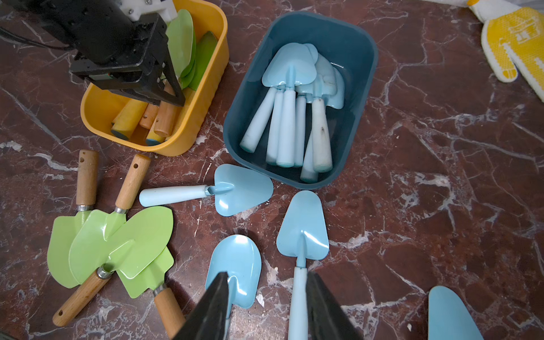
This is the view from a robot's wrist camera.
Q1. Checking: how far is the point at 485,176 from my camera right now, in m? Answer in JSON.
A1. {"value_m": 0.291}

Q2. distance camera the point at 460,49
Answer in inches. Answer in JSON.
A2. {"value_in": 13.4}

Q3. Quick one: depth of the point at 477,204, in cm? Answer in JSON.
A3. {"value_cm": 28.3}

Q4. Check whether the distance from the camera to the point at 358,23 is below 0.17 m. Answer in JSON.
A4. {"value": false}

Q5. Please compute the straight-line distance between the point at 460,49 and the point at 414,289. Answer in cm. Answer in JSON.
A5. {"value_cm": 39.0}

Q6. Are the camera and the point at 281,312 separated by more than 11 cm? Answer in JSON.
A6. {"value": true}

